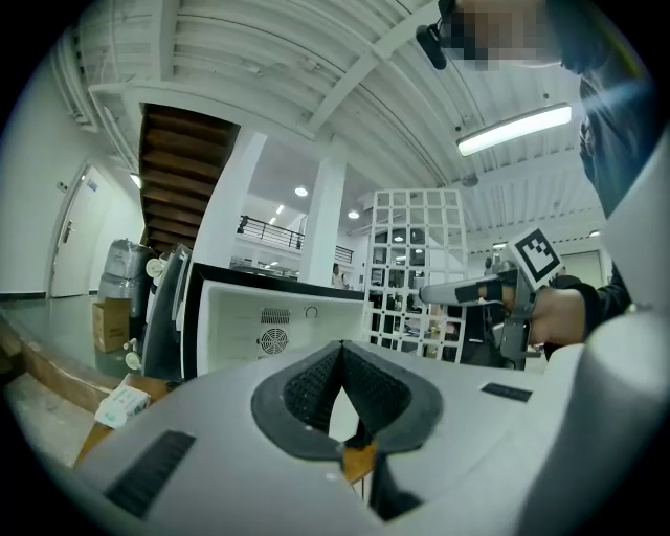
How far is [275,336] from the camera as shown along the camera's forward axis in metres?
0.454

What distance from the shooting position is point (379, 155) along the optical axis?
1698 mm

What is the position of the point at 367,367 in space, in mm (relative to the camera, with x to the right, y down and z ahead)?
(17, 57, 78)

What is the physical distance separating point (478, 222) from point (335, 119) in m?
3.263

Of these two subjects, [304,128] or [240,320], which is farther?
[304,128]

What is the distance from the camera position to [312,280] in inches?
47.48

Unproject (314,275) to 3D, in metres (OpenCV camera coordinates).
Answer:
(-0.171, 0.080, 1.218)

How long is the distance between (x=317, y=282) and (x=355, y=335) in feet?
2.710

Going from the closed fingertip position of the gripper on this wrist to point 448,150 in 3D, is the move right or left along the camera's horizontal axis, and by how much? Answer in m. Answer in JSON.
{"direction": "right", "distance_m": 1.279}

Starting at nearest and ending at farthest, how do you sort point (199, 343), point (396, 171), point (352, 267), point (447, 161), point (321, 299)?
point (199, 343) → point (321, 299) → point (447, 161) → point (396, 171) → point (352, 267)

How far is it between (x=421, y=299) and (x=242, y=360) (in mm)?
490

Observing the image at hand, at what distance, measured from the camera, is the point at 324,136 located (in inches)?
56.39

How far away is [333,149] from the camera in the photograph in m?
1.471

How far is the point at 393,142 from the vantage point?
1480 mm

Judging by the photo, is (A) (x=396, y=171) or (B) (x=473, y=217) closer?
(A) (x=396, y=171)

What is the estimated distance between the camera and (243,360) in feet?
1.257

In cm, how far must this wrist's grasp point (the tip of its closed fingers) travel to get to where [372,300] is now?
33.1

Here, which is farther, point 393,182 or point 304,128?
point 393,182

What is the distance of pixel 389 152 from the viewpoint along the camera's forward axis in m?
1.620

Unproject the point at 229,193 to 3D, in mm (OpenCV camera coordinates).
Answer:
(-905, -615, 1122)

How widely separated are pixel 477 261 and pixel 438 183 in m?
3.633

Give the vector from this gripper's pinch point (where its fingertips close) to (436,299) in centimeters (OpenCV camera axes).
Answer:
(12.5, -0.7, 8.0)

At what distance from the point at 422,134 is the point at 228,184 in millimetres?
1967

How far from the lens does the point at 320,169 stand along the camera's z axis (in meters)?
1.527

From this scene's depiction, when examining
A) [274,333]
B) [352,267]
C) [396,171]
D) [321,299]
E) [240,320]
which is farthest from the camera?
[352,267]

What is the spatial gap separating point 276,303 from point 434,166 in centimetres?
232.8

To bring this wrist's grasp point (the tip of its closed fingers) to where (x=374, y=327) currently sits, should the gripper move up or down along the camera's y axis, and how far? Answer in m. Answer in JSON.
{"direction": "down", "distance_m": 0.117}
